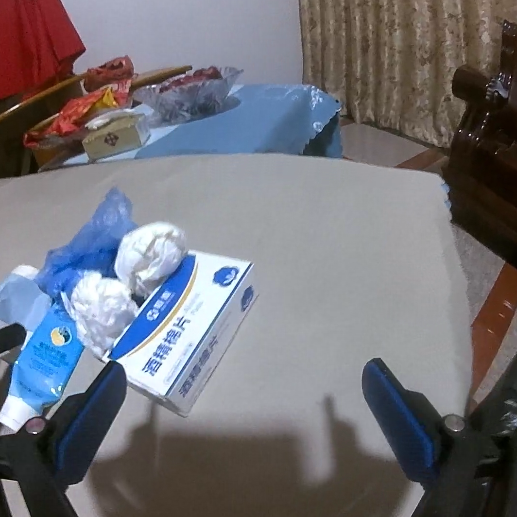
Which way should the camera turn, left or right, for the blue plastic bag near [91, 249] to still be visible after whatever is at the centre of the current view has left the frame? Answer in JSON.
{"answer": "left"}
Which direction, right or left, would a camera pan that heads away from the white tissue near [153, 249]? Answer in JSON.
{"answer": "right"}
